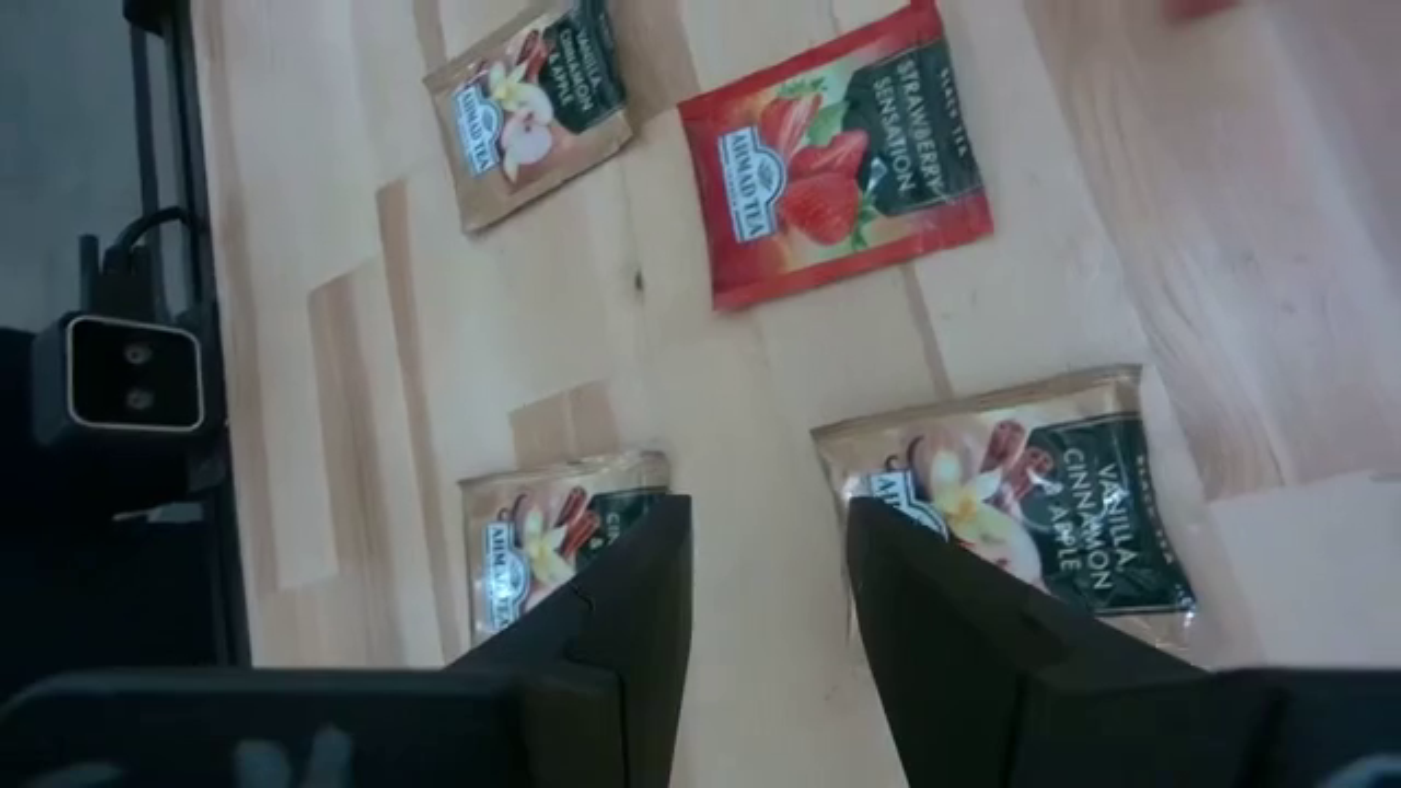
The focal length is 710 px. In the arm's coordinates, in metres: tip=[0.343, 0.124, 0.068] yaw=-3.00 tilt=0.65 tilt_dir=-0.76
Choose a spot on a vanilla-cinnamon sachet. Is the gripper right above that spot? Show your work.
Vanilla-cinnamon sachet: at (1019, 493)
Where the gripper would land: (879, 509)
Gap right in the picture ≈ 0.033 m
Gap up in the picture ≈ 0.004 m
Picture right, in the arm's axes = (cos(yaw), sin(yaw)) = (cos(-3.00), sin(-3.00)) = (-0.990, -0.141)
Picture up, in the arm's axes = (-sin(yaw), cos(yaw)) = (0.141, -0.990)
Move = gap right · picture right + gap up · picture up = 0.033 · (-0.990, -0.141) + 0.004 · (0.141, -0.990) = (-0.032, -0.009) m
New position = tip + move = (0.343, 0.124) + (-0.032, -0.009) = (0.311, 0.115) m
Length of the move = √((-0.032)² + (-0.009)²) = 0.033 m
Lined up (within 0.02 m)? 0.033 ≥ 0.02, so no
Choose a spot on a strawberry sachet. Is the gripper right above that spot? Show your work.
Strawberry sachet: at (832, 160)
Where the gripper would land: (879, 509)
Gap right in the picture ≈ -0.009 m
Gap up in the picture ≈ 0.092 m
Picture right, in the arm's axes = (cos(yaw), sin(yaw)) = (cos(-3.00), sin(-3.00)) = (-0.990, -0.141)
Picture up, in the arm's axes = (-sin(yaw), cos(yaw)) = (0.141, -0.990)
Move = gap right · picture right + gap up · picture up = -0.009 · (-0.990, -0.141) + 0.092 · (0.141, -0.990) = (0.022, -0.090) m
New position = tip + move = (0.343, 0.124) + (0.022, -0.090) = (0.365, 0.034) m
Length of the move = √(0.022² + (-0.090)²) = 0.093 m
Lined up (within 0.02 m)? 0.093 ≥ 0.02, so no
